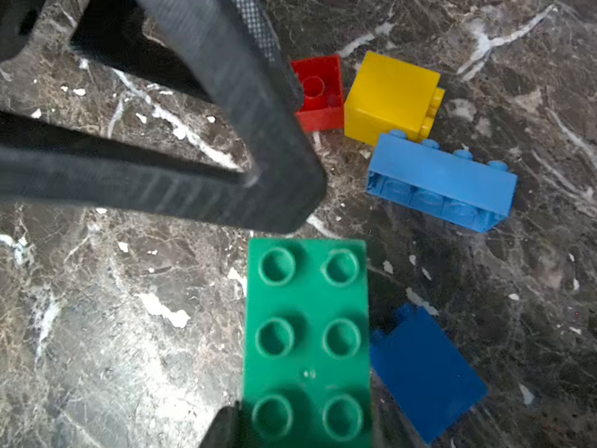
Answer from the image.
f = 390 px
Question: If the gripper's lateral error is its position minus the blue brick at (x=436, y=182)'s, with rightward positive in the camera view, is that error negative or positive?
Answer: negative

Question: Going by the picture, should the blue brick at (x=436, y=182) be shifted left or right to make it less off-centre?
Answer: left

Question: If a horizontal line sweeps down the photo from its top edge, which would it touch first, the blue brick at (x=436, y=182) or the yellow brick at (x=393, y=98)?
Answer: the yellow brick

